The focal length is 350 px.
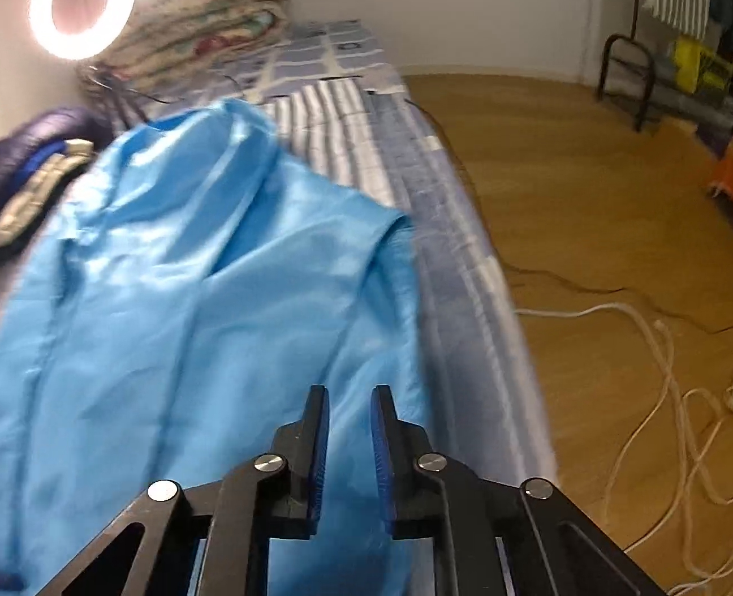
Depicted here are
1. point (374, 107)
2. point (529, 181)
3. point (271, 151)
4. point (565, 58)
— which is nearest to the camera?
point (271, 151)

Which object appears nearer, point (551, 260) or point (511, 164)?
point (551, 260)

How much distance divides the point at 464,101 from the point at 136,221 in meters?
1.253

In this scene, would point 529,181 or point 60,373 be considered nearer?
point 60,373

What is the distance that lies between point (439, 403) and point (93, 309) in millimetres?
303

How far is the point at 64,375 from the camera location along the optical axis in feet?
0.684

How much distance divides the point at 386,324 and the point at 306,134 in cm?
31.8

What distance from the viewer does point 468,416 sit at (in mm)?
182

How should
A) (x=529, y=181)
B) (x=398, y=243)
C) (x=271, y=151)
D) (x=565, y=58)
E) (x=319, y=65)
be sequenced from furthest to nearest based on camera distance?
(x=565, y=58), (x=529, y=181), (x=319, y=65), (x=271, y=151), (x=398, y=243)

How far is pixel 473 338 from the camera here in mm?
211

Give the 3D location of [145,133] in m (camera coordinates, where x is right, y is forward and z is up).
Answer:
(-0.339, 0.418, 0.259)

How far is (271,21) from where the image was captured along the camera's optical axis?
2.571 ft

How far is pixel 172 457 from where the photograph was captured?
0.152 metres

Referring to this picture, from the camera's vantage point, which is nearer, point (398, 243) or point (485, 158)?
point (398, 243)

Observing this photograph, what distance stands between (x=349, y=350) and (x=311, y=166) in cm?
24.8

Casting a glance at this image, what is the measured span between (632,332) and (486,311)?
56.5cm

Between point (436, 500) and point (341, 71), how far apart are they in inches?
28.79

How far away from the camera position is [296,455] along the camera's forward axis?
0.257 ft

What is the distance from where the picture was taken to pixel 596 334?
55.8 centimetres

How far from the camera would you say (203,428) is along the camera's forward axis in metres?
0.159

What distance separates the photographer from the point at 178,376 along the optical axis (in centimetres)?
18.4

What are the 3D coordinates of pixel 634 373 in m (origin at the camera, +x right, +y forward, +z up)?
(0.506, 0.500, -0.136)

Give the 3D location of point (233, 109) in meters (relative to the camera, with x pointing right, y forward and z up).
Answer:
(-0.145, 0.329, 0.212)
